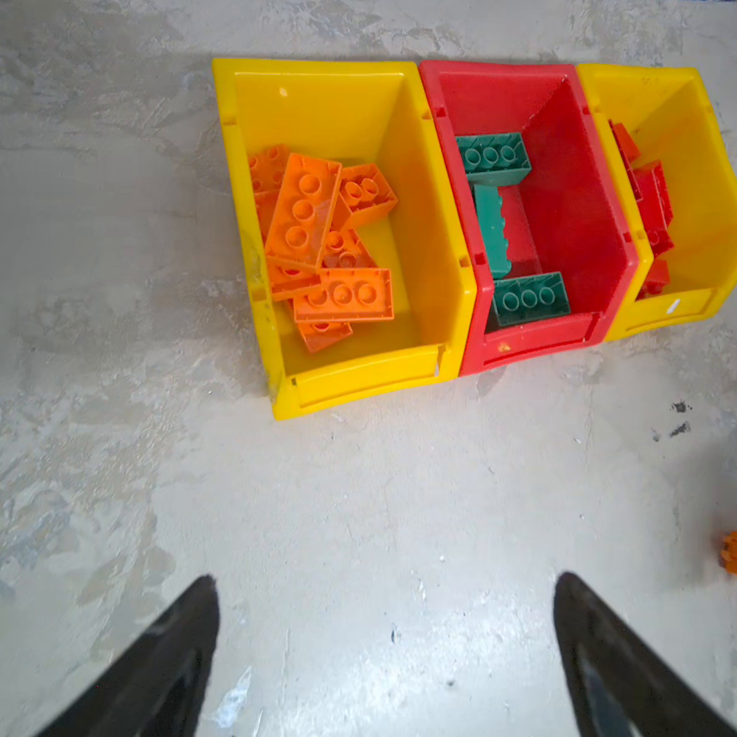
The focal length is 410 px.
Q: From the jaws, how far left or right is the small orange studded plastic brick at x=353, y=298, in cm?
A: 1.7 cm to the left
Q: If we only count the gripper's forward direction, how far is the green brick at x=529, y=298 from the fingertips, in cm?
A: 23.2 cm
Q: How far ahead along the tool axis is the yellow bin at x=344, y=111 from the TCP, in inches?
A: 9.3 in
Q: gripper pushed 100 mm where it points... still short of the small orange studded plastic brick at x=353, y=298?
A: Yes
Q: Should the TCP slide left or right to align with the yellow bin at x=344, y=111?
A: Left
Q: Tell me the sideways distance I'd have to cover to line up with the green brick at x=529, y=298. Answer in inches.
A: 4.4 in to the right
